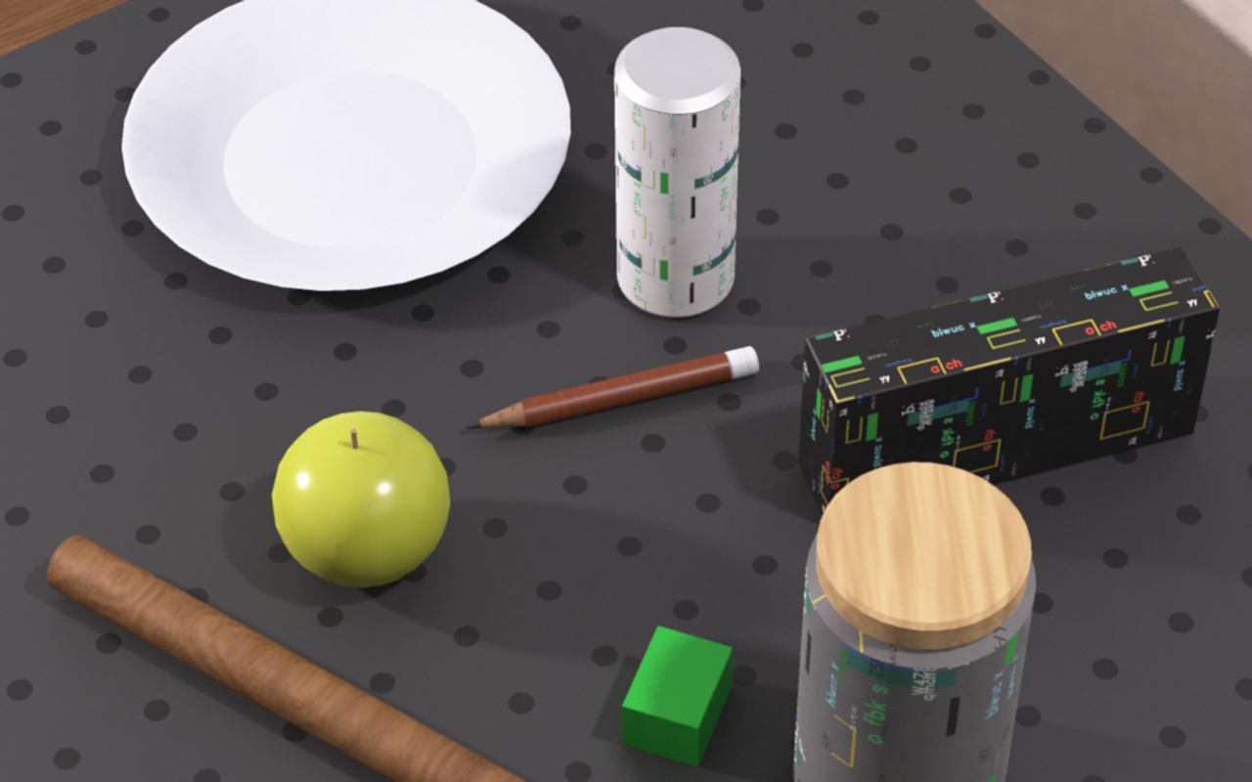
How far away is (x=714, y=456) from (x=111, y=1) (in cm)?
159.7

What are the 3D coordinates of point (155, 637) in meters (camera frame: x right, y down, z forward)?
(-0.191, 0.100, 1.215)

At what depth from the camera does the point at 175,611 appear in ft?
3.98

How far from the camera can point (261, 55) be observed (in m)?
1.45

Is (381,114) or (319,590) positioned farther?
(381,114)

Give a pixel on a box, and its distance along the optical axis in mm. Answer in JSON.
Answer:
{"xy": [1012, 376], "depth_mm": 1232}

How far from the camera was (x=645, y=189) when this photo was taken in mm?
1288

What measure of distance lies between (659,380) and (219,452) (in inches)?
7.62

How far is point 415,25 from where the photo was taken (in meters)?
1.46

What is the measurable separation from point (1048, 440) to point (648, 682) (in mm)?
213

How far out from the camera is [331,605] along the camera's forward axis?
1245 mm

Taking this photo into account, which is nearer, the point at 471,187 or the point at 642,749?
the point at 642,749

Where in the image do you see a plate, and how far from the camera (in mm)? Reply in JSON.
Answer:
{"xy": [345, 138], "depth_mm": 1421}

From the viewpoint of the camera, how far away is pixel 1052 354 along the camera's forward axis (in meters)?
1.23

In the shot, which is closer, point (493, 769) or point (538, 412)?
point (493, 769)

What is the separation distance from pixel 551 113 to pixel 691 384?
170 mm

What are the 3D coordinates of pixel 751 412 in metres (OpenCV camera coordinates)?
(0.055, 0.009, 1.313)

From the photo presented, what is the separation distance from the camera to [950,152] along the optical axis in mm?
1418

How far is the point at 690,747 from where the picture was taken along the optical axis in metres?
1.18
